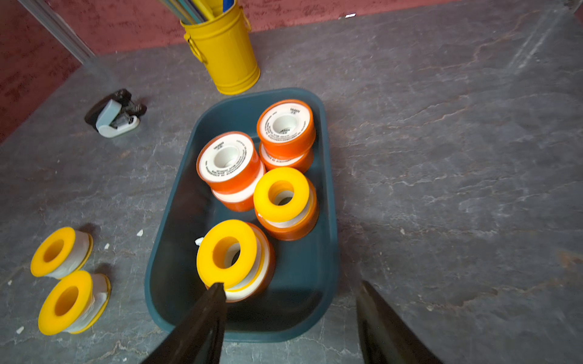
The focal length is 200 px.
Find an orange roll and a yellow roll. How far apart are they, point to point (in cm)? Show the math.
Orange roll: at (286, 130), depth ≈ 26.3 cm
Yellow roll: at (63, 252), depth ≈ 25.6 cm
Gap across the image ≈ 31.3 cm
Depth gap = 26.3 - 25.6 = 0.7 cm
Total distance = √(gap across the image² + depth gap²) = √(31.3² + 0.7²) = 31.3 cm
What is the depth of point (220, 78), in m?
0.36
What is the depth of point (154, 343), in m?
0.21
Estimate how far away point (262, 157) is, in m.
0.26
